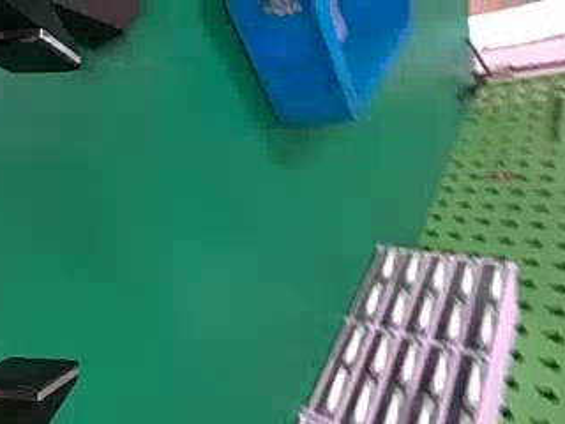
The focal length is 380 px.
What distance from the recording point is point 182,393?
376mm

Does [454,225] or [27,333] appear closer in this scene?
[27,333]

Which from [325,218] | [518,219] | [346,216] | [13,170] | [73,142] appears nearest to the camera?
[13,170]

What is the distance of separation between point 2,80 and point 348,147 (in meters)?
0.471

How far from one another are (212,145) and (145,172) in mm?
83

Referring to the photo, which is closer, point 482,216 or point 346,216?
point 346,216

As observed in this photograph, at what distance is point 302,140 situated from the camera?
511mm

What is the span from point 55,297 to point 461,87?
1.140 metres

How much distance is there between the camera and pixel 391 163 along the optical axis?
2.447 ft

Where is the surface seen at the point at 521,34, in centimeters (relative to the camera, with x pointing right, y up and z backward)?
(113.4, 84.4, -184.8)

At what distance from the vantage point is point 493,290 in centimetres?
56.9

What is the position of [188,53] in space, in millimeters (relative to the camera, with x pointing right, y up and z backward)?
(-89, 148, -353)

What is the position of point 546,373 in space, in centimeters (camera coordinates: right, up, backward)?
(41.4, -25.4, -60.7)

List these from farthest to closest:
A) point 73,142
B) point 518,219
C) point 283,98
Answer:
point 518,219 > point 283,98 > point 73,142

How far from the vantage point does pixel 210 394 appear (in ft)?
1.339

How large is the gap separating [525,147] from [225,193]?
889mm

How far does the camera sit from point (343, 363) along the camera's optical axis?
1.916 feet

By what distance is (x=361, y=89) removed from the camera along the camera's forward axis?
426 millimetres

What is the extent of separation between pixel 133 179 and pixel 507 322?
1.900ft

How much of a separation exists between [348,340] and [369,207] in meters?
0.232

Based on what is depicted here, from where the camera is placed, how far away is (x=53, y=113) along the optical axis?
10.43 inches

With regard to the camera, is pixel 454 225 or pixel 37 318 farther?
pixel 454 225

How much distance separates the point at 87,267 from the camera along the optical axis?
0.292 metres
